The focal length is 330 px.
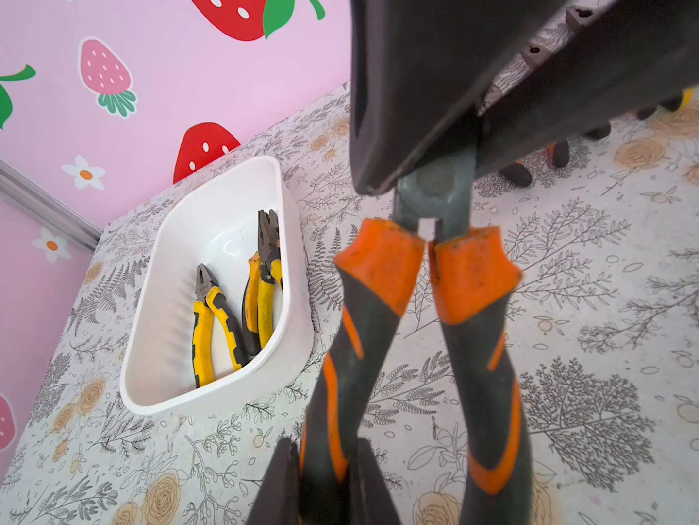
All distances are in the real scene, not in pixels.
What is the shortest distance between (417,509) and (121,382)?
0.234 m

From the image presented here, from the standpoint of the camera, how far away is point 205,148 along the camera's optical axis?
0.556m

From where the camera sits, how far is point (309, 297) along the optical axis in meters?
0.295

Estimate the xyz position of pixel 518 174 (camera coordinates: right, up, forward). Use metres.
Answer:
(0.132, 0.065, 0.264)

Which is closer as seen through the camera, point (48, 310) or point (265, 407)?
point (265, 407)

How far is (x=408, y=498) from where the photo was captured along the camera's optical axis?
192 mm

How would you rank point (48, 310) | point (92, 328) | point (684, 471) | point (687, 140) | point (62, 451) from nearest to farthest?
point (684, 471)
point (687, 140)
point (62, 451)
point (92, 328)
point (48, 310)

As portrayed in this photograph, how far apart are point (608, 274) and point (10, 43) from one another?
0.705m

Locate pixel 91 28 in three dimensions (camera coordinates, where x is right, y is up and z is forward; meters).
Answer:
(-0.348, 0.295, 0.424)

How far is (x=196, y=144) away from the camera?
549 millimetres

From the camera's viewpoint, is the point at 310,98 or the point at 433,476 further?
the point at 310,98

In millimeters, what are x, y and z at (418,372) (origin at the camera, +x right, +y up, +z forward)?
(47, -71, 228)

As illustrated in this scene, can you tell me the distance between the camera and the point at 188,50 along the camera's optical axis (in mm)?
461

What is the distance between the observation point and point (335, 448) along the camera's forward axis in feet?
0.238

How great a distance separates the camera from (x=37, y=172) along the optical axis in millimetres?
526

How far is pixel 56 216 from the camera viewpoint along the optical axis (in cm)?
55.1

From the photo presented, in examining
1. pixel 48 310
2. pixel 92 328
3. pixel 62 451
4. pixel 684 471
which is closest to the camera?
pixel 684 471

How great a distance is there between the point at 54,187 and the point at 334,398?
719mm

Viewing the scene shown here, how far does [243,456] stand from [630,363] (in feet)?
0.852

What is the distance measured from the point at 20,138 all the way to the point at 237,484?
1.984 feet

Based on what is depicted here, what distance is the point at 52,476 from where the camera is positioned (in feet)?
1.065

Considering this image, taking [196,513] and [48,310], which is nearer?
[196,513]

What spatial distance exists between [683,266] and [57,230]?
31.45 inches
